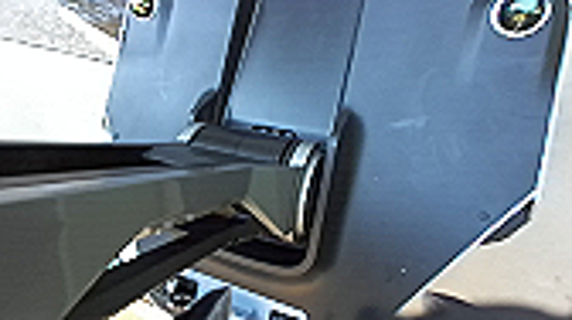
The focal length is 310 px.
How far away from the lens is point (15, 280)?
103 millimetres

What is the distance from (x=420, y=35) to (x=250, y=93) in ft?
0.822

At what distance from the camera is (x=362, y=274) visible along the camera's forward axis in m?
0.373

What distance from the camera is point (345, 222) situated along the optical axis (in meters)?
0.382

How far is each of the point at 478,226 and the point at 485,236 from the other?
0.013 metres

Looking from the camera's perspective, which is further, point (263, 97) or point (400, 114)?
point (263, 97)

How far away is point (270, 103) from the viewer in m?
0.472

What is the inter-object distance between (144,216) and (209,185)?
0.056 m

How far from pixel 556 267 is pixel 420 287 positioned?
1.235 ft

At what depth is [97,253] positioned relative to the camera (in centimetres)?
13.5

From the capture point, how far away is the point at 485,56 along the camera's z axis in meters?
0.355

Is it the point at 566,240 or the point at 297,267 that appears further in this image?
the point at 566,240

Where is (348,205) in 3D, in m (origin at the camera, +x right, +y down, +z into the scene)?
(0.080, 0.057, 0.382)

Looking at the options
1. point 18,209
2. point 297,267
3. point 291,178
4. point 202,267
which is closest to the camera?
point 18,209

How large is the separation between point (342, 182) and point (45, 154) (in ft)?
0.970

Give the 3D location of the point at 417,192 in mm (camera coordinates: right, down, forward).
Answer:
(158, 39, 366)

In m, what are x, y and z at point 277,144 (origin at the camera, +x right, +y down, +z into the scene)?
(-0.008, -0.017, 0.342)

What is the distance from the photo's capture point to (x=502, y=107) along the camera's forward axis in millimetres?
347

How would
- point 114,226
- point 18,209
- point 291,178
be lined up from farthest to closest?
point 291,178 → point 114,226 → point 18,209

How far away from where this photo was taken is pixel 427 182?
364 millimetres

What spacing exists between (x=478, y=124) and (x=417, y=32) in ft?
0.440

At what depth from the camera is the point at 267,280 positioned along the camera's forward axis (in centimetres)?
40.7

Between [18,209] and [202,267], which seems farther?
[202,267]
